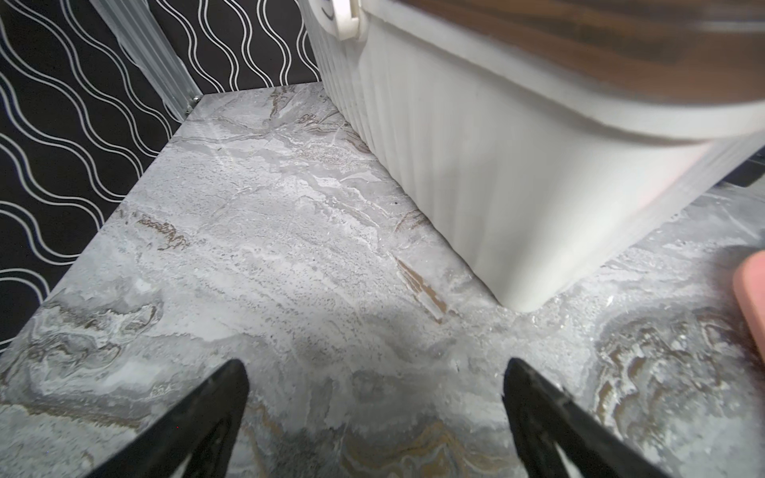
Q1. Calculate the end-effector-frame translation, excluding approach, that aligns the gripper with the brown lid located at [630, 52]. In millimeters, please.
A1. right by 50 mm and up by 93 mm

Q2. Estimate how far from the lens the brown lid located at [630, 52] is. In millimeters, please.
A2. approx. 53 mm

